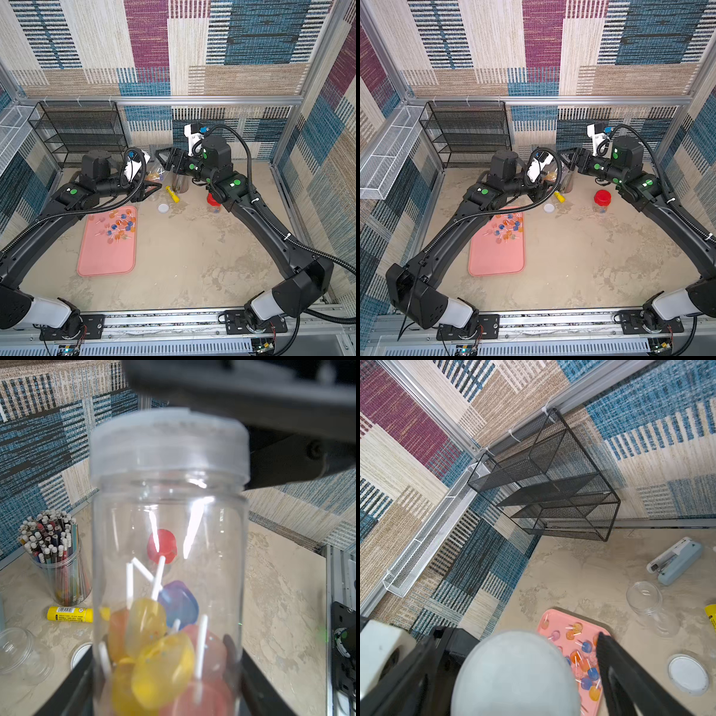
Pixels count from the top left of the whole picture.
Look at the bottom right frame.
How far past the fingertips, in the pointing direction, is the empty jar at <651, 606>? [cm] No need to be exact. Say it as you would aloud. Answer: Nineteen centimetres.
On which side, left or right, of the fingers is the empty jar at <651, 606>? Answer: Right.
